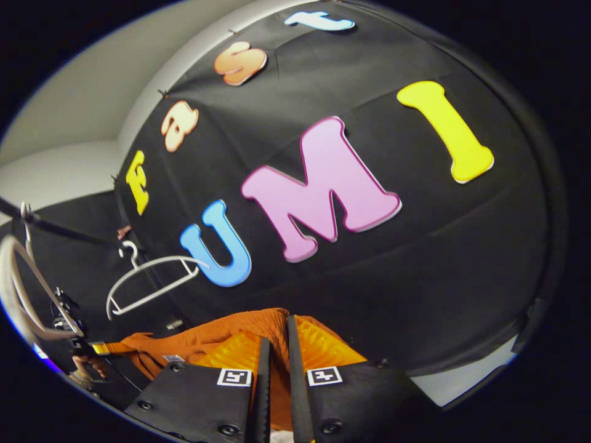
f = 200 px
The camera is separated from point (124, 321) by 63 cm.
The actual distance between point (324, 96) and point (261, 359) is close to 54 cm.
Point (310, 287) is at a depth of 54 cm.
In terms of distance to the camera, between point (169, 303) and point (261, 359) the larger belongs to point (169, 303).
